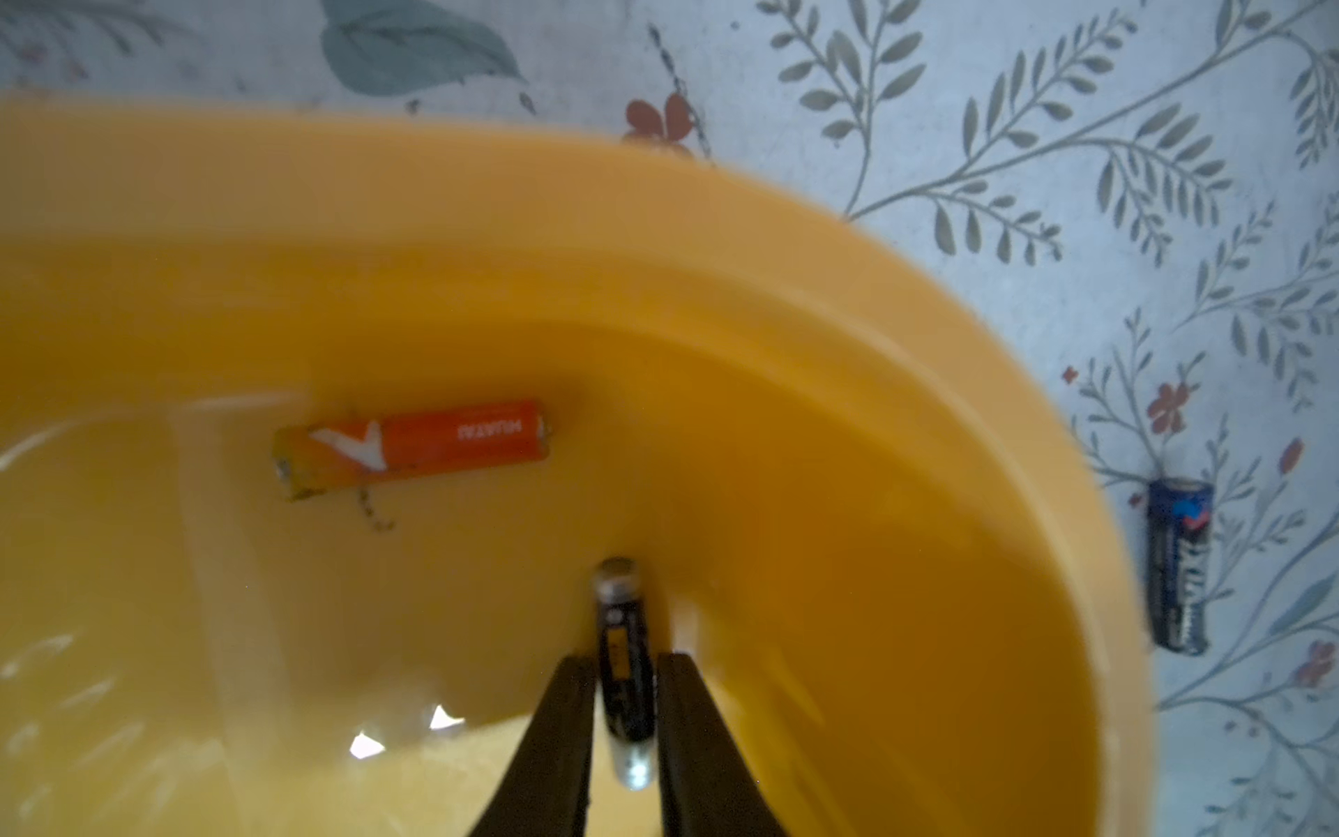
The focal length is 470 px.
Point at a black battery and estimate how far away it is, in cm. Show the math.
Pixel: (1178, 498)
Opposite edges: (1175, 651), (1181, 479)
Size in the image = √((1181 - 1175)² + (651 - 479)²) = 172 px
Physical size ≈ 4.5 cm
Distance from the camera = focal length · physical size / size in the image = 470 · 4.5 / 172 = 12.3 cm
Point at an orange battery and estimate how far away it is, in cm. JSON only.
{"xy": [346, 455], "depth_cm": 7.3}
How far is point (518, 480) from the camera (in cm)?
8.4
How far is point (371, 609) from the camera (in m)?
0.082
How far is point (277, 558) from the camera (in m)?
0.079
